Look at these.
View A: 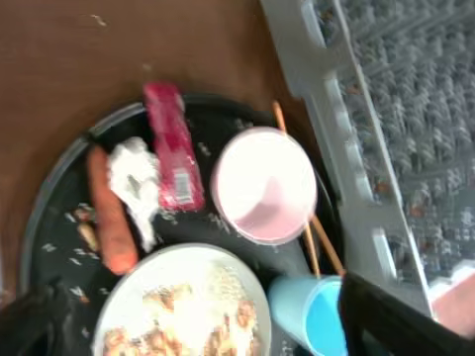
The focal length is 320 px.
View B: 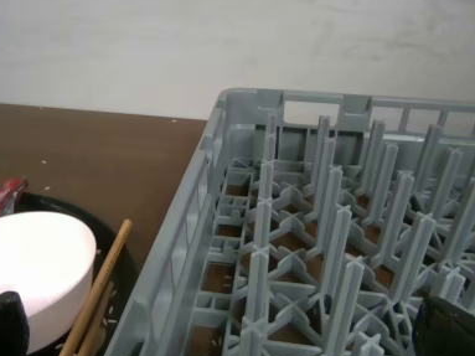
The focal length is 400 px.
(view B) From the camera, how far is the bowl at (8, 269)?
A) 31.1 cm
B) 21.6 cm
A) 31.1 cm
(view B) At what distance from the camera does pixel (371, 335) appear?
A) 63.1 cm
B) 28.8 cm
B) 28.8 cm
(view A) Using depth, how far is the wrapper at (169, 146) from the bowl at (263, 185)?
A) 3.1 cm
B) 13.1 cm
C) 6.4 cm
B) 13.1 cm
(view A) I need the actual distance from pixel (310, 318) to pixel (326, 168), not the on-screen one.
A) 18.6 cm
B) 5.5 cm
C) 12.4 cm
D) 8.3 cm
A) 18.6 cm
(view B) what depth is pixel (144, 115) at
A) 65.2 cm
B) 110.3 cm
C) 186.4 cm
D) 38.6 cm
A) 65.2 cm
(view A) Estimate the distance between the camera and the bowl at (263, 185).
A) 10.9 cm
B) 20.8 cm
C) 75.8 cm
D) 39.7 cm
D) 39.7 cm
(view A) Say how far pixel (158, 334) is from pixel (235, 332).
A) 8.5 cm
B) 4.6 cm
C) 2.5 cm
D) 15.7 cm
A) 8.5 cm
